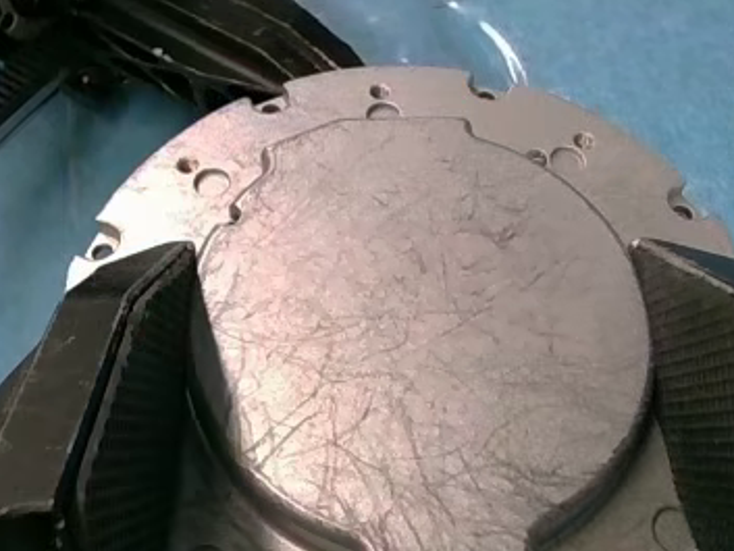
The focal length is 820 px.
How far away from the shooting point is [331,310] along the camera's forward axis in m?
0.096

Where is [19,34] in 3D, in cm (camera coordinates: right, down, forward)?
(-8.1, -5.6, 18.3)

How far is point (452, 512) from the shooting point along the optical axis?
0.083 metres

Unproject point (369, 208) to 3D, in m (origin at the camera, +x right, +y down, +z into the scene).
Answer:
(0.000, -0.008, 0.104)

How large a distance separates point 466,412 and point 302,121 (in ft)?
0.163

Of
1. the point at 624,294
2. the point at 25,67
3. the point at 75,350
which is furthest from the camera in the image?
the point at 25,67

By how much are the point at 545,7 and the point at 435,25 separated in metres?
0.027

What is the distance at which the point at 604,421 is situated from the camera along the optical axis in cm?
9.0

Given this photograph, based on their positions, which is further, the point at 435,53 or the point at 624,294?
the point at 435,53

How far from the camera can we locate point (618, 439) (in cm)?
8.8

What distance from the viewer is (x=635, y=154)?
11.6cm

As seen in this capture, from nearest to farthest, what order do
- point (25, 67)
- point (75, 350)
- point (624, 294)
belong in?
point (75, 350), point (624, 294), point (25, 67)

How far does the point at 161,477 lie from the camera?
0.275 ft

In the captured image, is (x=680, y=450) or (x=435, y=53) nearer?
(x=680, y=450)

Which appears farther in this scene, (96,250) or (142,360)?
(96,250)

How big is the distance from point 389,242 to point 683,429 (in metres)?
0.038

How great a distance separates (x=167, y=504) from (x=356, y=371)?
2.4cm

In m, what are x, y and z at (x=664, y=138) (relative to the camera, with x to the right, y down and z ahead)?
(0.061, -0.028, 0.172)

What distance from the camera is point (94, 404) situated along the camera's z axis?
6.9 cm

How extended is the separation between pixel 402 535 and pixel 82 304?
0.039m

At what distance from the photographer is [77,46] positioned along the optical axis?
18.6cm

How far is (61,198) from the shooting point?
20.2 cm

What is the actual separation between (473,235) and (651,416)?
0.028 meters
